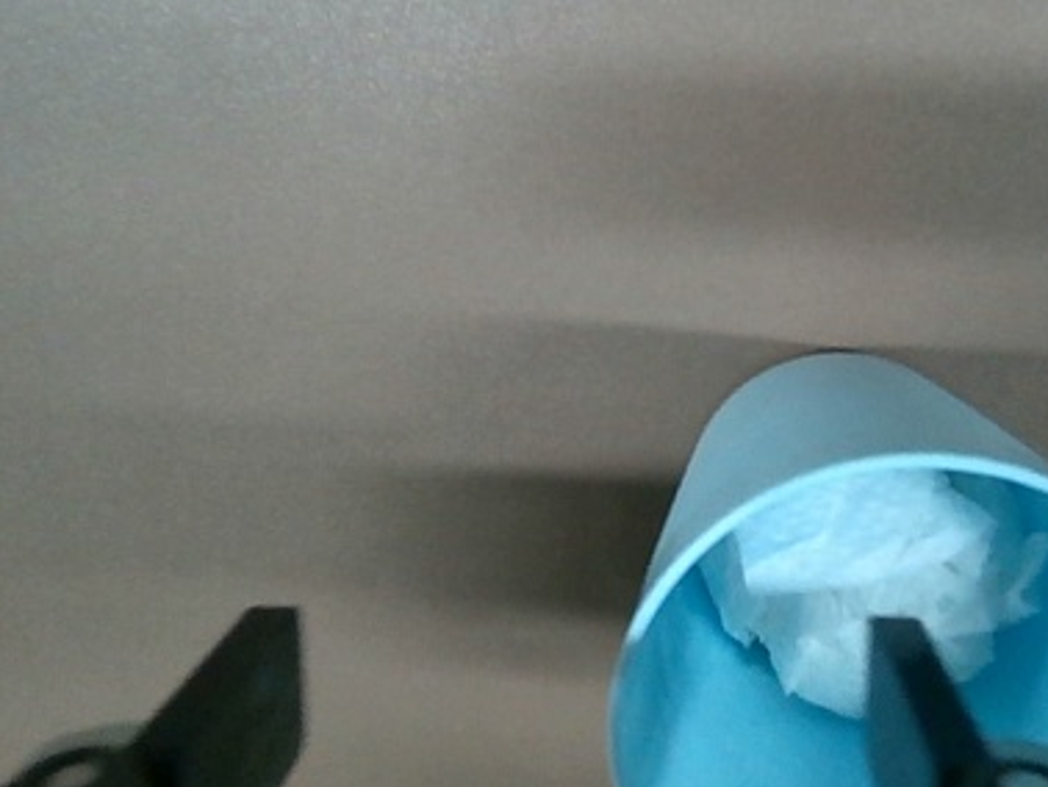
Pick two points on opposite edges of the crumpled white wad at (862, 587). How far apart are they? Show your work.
Actual size ≈ 5.4 cm
Edge pixels: (729, 637), (1015, 530)
Size in pixels = √((1015 - 729)² + (637 - 530)²) = 305 px
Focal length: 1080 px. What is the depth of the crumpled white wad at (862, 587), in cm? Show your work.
Depth = focal length · actual size / size in pixels = 1080 · 5.4 / 305 = 19.1 cm
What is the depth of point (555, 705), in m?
0.227
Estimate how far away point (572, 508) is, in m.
0.218
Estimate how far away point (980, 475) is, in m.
0.174
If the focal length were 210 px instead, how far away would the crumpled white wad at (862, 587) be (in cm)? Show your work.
Depth = focal length · actual size / size in pixels = 210 · 5.4 / 305 = 3.7 cm
